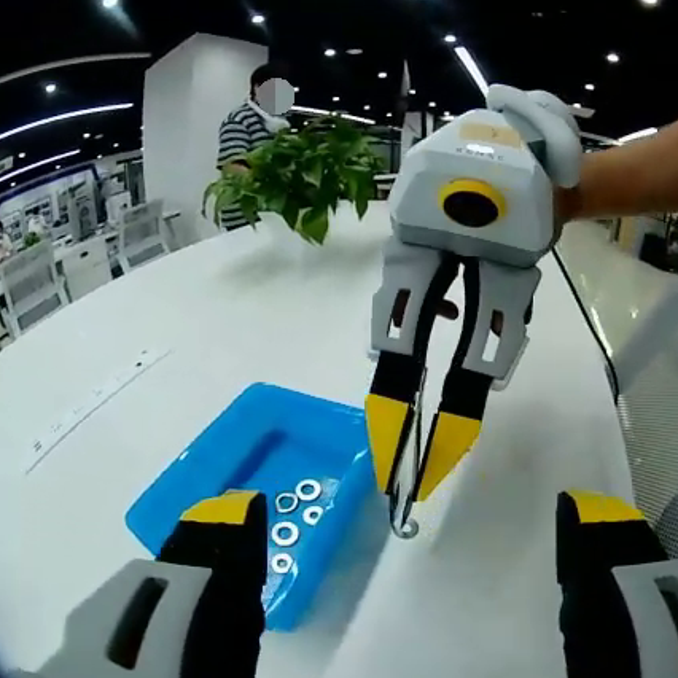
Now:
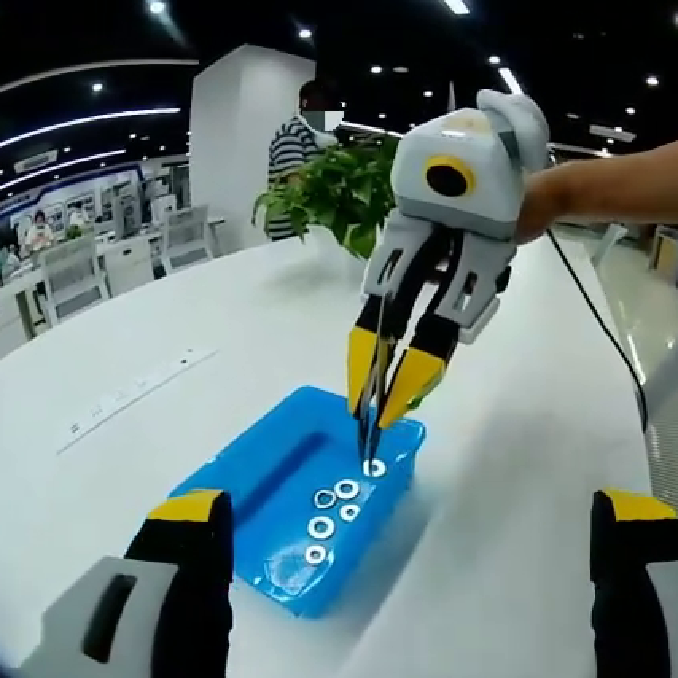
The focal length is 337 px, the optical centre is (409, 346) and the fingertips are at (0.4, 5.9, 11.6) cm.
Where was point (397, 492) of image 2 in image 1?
[361, 491]
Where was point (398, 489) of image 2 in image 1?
[362, 488]
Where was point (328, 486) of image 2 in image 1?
[289, 488]
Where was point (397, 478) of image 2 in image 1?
[359, 476]
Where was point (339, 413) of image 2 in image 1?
[295, 409]
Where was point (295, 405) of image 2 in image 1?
[249, 403]
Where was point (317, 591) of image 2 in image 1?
[287, 603]
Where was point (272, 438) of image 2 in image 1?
[228, 440]
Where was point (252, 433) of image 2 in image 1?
[207, 436]
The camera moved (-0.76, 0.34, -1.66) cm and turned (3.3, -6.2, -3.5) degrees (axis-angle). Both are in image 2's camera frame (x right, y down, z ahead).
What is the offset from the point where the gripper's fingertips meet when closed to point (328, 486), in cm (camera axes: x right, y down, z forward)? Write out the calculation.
Same point in image 1: (289, 488)
Lens distortion: too large to triangulate
Depth ≈ 25.4 cm
Right of the camera ≈ -6.7 cm
Down from the camera ≈ 11.5 cm
Offset = (right, down, depth) - fingertips = (-6.7, 11.5, 25.4) - (0.4, 5.9, 11.6) = (-7.1, 5.6, 13.8) cm
Would the fingertips close on that exact spot? no
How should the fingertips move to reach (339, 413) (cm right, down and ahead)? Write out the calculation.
Same point in image 1: (295, 409)
Lens distortion: too large to triangulate
Depth ≈ 28.6 cm
Right of the camera ≈ -6.1 cm
Down from the camera ≈ 5.8 cm
Offset = (right, down, depth) - fingertips = (-6.1, 5.8, 28.6) - (0.4, 5.9, 11.6) = (-6.5, -0.1, 17.0) cm
Would the fingertips close on that exact spot? no
